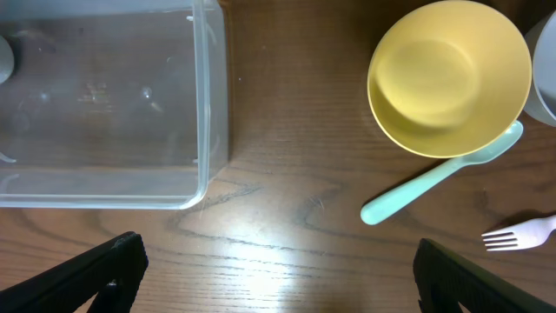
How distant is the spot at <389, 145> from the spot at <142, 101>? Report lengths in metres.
0.254
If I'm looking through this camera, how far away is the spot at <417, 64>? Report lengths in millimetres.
258
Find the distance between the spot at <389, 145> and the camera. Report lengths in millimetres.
271
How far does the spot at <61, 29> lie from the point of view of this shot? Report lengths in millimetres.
294
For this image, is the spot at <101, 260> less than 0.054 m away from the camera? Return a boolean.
False
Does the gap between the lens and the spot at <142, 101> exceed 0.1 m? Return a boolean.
True
